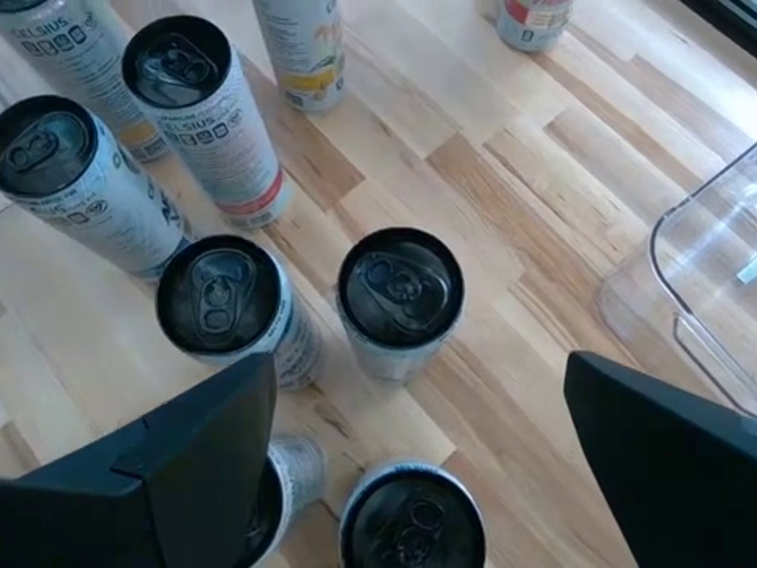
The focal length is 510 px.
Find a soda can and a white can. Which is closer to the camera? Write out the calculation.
Soda can: pixel (59, 166), depth ≈ 23.8 cm
White can: pixel (303, 33), depth ≈ 33.8 cm
Comparison: 23.8 < 33.8
Answer: soda can
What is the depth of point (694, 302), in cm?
37.3
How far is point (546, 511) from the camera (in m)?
0.335
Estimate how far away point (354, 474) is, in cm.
34.3
